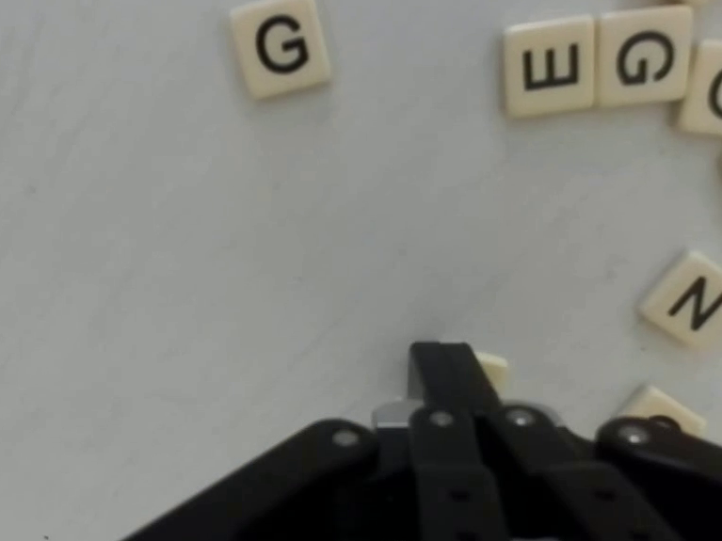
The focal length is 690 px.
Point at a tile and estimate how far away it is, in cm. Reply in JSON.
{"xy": [277, 24], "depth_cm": 14.5}
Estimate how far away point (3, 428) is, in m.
0.19
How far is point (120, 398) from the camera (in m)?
0.18
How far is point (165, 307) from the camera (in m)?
0.17
